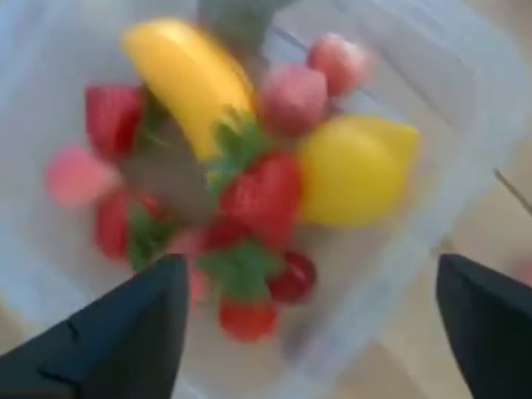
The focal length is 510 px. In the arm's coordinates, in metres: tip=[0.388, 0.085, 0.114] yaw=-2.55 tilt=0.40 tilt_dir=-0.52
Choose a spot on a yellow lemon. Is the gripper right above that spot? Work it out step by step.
Yellow lemon: pixel (354, 172)
Going straight down, the gripper lands at: (351, 233)
Offset right in the picture ≈ 0.003 m
Offset up in the picture ≈ 0.026 m
Picture right, in the arm's axes = (cos(yaw), sin(yaw)) = (cos(-2.55), sin(-2.55)) = (-0.830, -0.558)
Picture up, in the arm's axes = (-sin(yaw), cos(yaw)) = (0.558, -0.830)
Move = offset right * picture right + offset up * picture up = 0.003 * (-0.830, -0.558) + 0.026 * (0.558, -0.830) = (0.012, -0.023) m
New position = tip + move = (0.388, 0.085) + (0.012, -0.023) = (0.400, 0.062) m
Distance to move = sqrt(0.012^2 + (-0.023)^2) = 0.026 m
Lined up (within 0.02 m)? 0.026 >= 0.02, so no
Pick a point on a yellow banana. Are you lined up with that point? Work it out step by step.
Yellow banana: pixel (186, 78)
Going straight down, the gripper lands at: (351, 233)
Offset right in the picture ≈ -0.065 m
Offset up in the picture ≈ 0.064 m
Picture right, in the arm's axes = (cos(yaw), sin(yaw)) = (cos(-2.55), sin(-2.55)) = (-0.830, -0.558)
Picture up, in the arm's axes = (-sin(yaw), cos(yaw)) = (0.558, -0.830)
Move = offset right * picture right + offset up * picture up = -0.065 * (-0.830, -0.558) + 0.064 * (0.558, -0.830) = (0.090, -0.017) m
New position = tip + move = (0.388, 0.085) + (0.090, -0.017) = (0.478, 0.068) m
Distance to move = sqrt(0.090^2 + (-0.017)^2) = 0.092 m
Lined up (within 0.02 m)? 0.092 >= 0.02, so no
